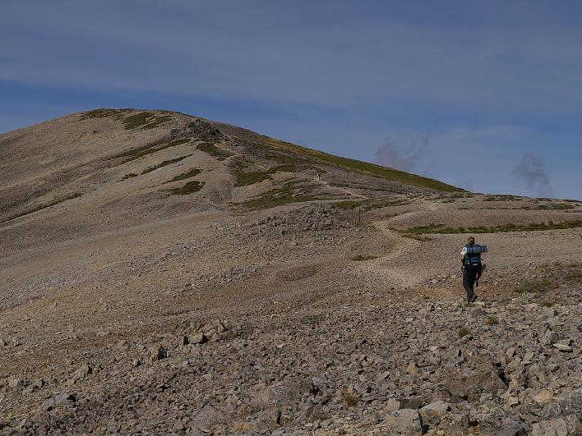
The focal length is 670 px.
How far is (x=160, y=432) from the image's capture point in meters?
18.0

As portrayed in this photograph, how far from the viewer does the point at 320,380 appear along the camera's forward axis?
1866cm

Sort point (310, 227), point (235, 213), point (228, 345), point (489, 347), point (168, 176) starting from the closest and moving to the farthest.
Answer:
1. point (489, 347)
2. point (228, 345)
3. point (310, 227)
4. point (235, 213)
5. point (168, 176)

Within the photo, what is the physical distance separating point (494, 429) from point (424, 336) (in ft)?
24.1

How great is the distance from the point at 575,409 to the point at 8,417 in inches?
684

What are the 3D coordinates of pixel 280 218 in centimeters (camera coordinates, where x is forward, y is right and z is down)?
(4631, -71, 6)

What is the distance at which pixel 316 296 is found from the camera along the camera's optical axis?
30.5 metres

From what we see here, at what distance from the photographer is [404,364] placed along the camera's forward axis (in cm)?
1847

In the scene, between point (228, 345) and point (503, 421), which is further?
point (228, 345)

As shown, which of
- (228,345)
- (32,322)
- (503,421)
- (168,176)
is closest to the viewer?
(503,421)

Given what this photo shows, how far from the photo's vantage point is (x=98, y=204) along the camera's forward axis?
7113cm

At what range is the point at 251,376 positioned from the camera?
20102 millimetres

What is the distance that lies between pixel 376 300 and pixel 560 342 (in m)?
11.2

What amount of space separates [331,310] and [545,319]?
29.6 ft

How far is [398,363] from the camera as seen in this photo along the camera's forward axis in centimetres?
1869

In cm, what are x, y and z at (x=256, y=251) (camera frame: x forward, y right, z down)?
(4068, -212, 204)

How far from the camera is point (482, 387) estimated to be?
15.9 metres

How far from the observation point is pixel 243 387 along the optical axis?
19.5 m

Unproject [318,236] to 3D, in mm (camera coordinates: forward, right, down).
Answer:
(43262, 1773, 1166)

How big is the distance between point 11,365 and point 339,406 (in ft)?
55.1

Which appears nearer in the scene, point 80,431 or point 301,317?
point 80,431

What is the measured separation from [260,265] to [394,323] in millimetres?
15862

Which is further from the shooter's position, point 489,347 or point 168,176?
point 168,176
